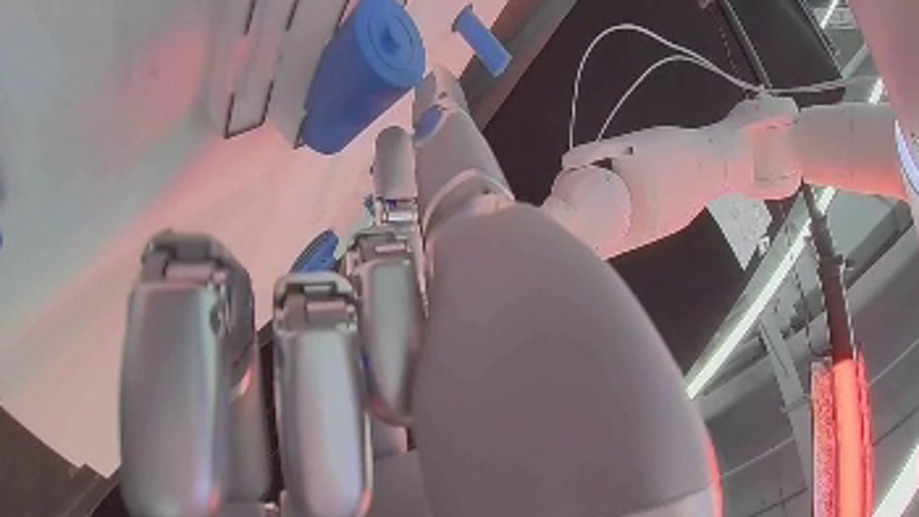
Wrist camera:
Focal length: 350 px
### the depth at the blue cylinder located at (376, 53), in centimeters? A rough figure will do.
12 cm

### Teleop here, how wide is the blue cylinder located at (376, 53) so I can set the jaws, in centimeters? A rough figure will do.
3 cm

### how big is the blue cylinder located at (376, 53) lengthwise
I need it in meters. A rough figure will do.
0.06 m

